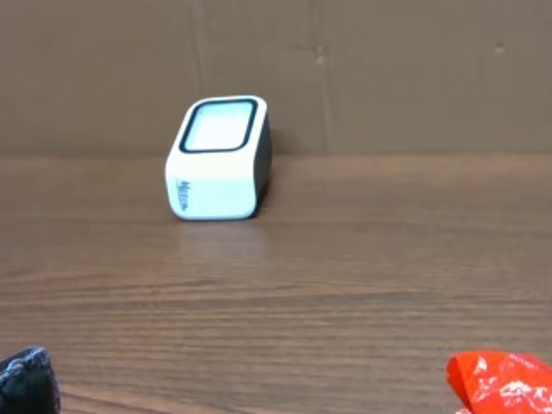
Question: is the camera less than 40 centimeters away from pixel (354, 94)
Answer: no

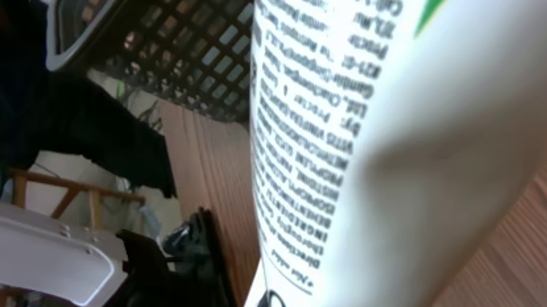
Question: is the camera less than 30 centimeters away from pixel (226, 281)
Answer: no

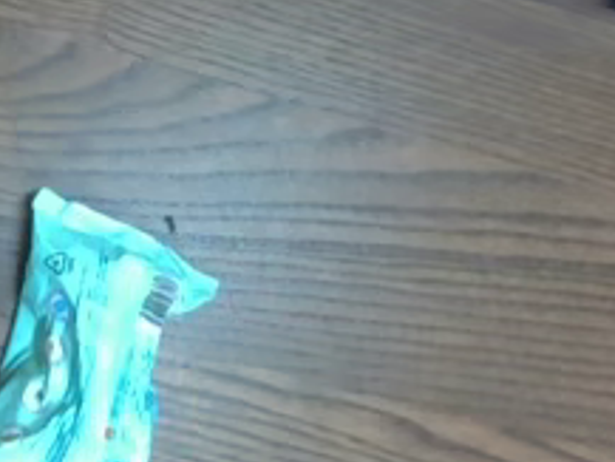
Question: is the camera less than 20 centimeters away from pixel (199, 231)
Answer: no

